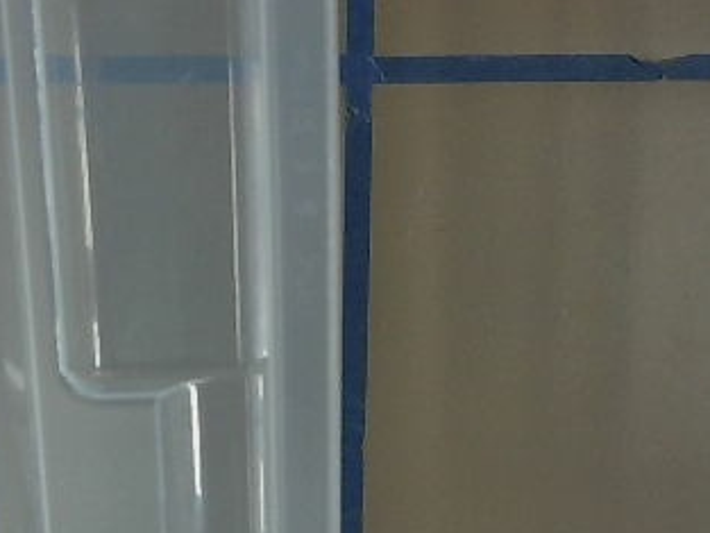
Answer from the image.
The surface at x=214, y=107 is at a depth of 15.1 inches.
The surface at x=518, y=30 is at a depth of 15.5 inches.
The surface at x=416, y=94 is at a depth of 15.5 inches.
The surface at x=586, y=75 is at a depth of 15.8 inches.
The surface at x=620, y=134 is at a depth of 16.2 inches.
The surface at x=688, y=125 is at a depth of 16.3 inches.
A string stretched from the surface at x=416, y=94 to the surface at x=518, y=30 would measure 1.7 inches.
